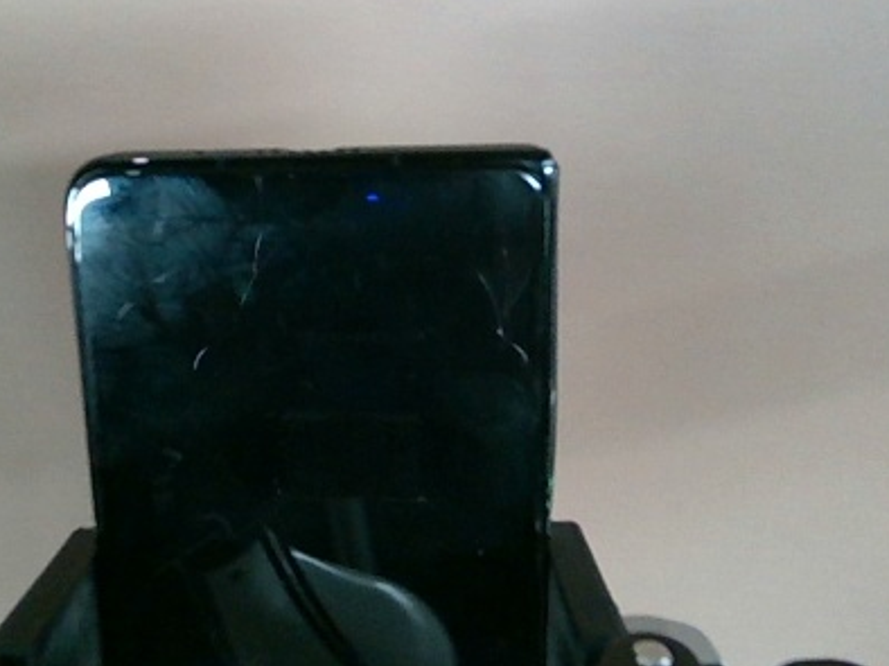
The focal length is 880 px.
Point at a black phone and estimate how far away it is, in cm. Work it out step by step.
Pixel: (314, 328)
Edges: (91, 451), (551, 451)
Span in the image = 551 - 91 = 460 px
Real span ≈ 7.0 cm
Distance from the camera = focal length × real span / span in the image = 880 × 7.0 / 460 = 13.4 cm
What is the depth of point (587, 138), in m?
0.31
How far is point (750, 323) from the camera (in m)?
0.34
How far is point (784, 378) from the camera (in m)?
0.35
